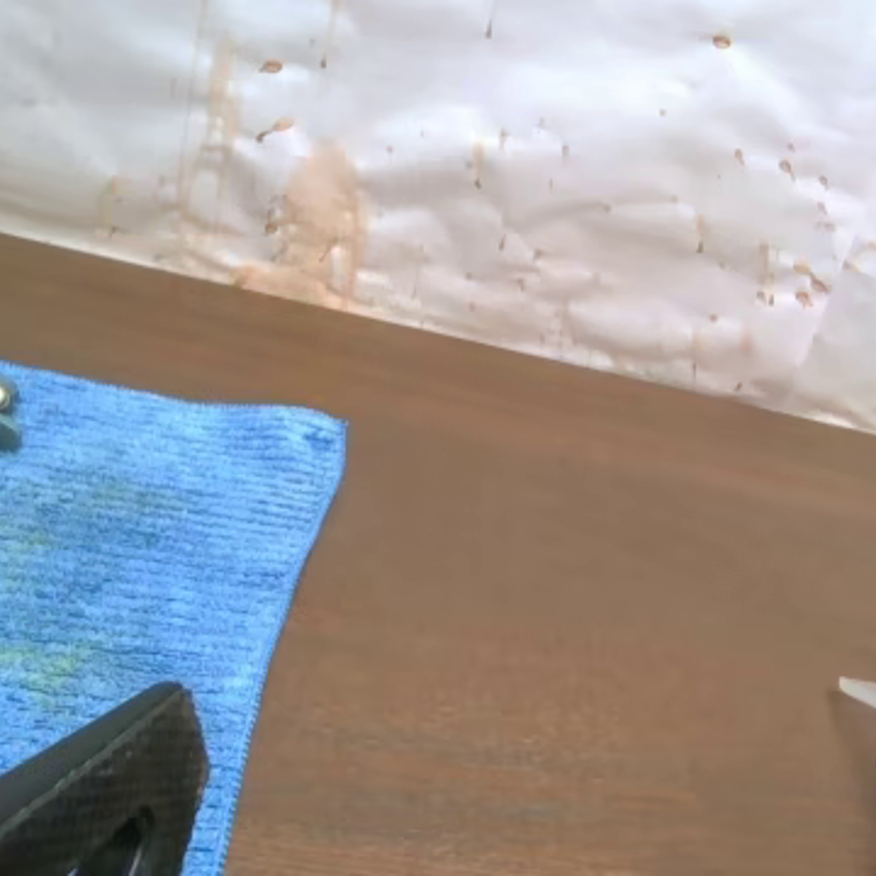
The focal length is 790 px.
Identify whether the cloth @ (127, 607) is left or right of the gripper in the image. Tell me briefly.
Answer:
Hmm, left.
What forward advance puts the fingertips level with the cloth @ (127, 607) in cm? Tell me briefly.
Answer:
16.4 centimeters ahead.
